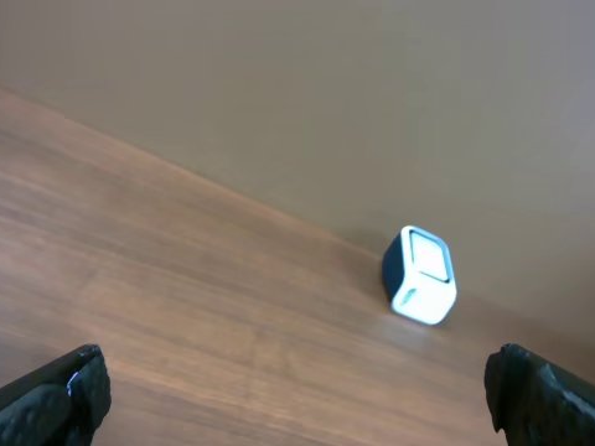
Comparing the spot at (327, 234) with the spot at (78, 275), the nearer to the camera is the spot at (78, 275).
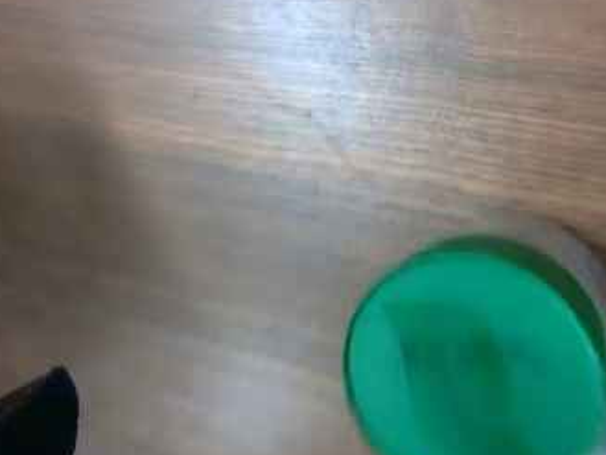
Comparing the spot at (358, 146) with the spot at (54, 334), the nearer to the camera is the spot at (358, 146).
